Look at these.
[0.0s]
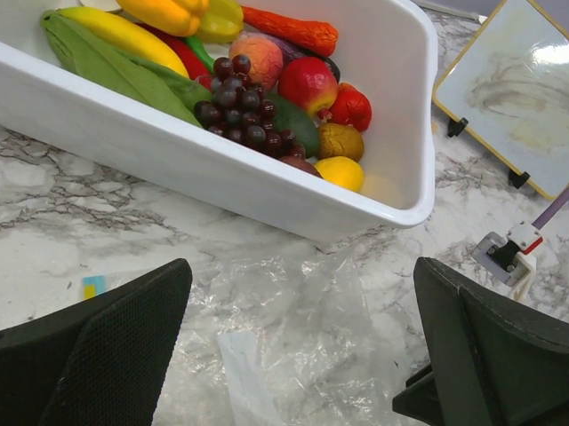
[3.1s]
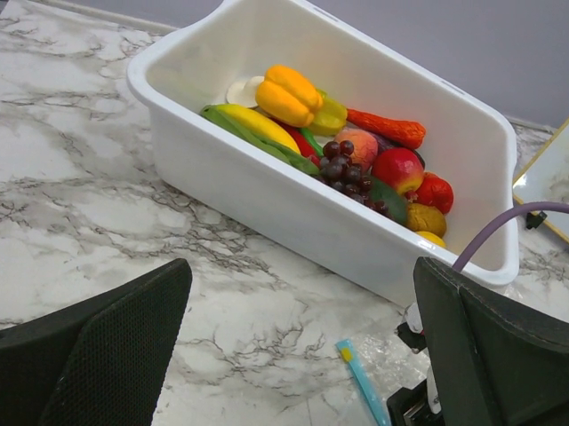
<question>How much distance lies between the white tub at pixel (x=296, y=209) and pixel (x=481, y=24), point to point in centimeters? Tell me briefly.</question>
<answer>approx 58.4 centimetres</answer>
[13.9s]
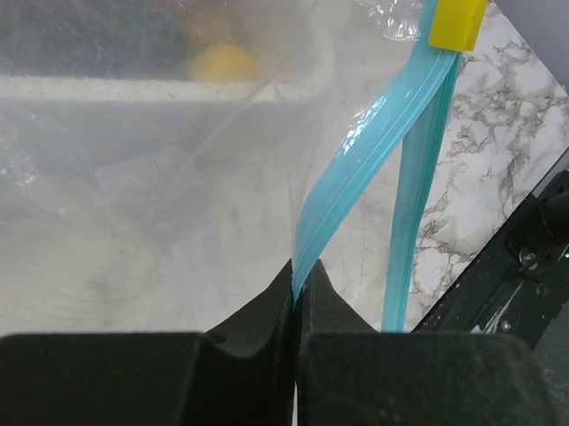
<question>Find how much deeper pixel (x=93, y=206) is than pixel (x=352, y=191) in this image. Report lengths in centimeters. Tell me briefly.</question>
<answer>23.4 centimetres farther.</answer>
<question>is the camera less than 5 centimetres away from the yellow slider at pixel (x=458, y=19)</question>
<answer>no</answer>
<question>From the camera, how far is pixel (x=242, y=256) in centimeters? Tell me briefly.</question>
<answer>About 35.8 centimetres.</answer>
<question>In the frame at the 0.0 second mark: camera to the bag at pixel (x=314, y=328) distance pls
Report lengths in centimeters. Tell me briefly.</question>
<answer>Maybe 41.3 centimetres.</answer>
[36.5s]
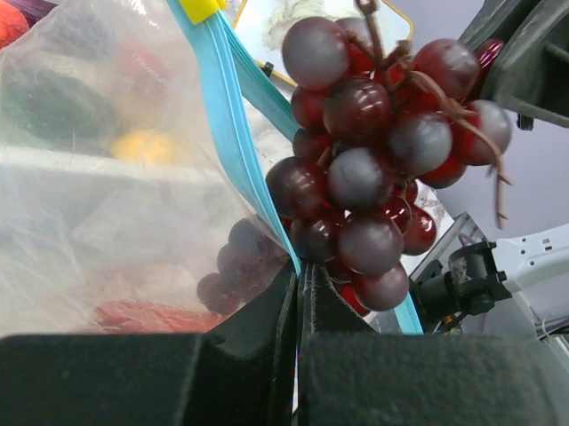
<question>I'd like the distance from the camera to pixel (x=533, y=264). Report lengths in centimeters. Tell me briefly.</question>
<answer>Roughly 46.1 centimetres.</answer>
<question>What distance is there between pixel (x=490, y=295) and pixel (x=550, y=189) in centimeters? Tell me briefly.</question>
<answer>About 34.0 centimetres, straight-line.</answer>
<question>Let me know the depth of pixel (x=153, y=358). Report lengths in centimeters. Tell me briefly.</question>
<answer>3.4 centimetres or so.</answer>
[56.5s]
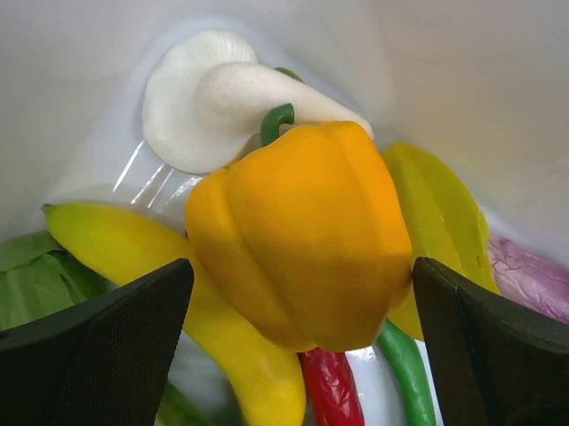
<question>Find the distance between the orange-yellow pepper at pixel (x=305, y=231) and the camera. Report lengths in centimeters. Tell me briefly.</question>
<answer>Around 11.7 centimetres.</answer>
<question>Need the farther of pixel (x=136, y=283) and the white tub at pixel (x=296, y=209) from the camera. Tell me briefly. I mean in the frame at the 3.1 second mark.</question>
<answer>The white tub at pixel (x=296, y=209) lies farther out.</answer>
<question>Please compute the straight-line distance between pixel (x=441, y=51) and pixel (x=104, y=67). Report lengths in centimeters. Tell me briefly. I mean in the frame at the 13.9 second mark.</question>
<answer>I get 35.5 centimetres.</answer>
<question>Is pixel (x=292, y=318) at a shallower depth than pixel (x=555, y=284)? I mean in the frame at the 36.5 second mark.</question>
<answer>yes</answer>
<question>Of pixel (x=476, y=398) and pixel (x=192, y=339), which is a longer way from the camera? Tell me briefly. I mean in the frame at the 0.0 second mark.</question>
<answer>Pixel (x=192, y=339) is further away.</answer>
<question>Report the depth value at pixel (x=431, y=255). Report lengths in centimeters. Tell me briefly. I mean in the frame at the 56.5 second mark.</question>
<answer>Depth: 15.5 centimetres.</answer>
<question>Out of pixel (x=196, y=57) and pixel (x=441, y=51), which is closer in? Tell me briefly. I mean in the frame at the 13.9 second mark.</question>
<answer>Pixel (x=441, y=51) is closer.</answer>
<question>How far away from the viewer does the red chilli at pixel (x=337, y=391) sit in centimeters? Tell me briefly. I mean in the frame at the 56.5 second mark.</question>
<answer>Roughly 18.6 centimetres from the viewpoint.</answer>
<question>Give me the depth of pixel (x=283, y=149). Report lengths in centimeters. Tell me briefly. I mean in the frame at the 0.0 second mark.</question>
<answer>Maybe 40.2 centimetres.</answer>
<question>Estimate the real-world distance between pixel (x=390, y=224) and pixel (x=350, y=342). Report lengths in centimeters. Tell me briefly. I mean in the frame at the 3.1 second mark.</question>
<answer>Just about 16.0 centimetres.</answer>
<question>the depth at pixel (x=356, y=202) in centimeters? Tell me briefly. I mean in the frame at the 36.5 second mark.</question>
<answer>Depth: 12.0 centimetres.</answer>
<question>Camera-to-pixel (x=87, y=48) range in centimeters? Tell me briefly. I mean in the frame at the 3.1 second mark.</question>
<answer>I'd estimate 57.2 centimetres.</answer>
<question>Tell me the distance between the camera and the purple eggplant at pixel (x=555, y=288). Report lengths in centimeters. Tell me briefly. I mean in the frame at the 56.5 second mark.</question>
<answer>The depth is 18.8 centimetres.</answer>
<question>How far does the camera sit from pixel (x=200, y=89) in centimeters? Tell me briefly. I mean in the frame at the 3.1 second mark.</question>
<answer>The depth is 50.1 centimetres.</answer>
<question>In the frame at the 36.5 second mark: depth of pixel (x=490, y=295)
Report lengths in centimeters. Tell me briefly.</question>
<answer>The depth is 49.9 centimetres.</answer>
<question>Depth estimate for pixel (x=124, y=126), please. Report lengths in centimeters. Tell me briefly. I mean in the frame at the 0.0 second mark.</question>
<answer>Estimated at 29.4 centimetres.</answer>
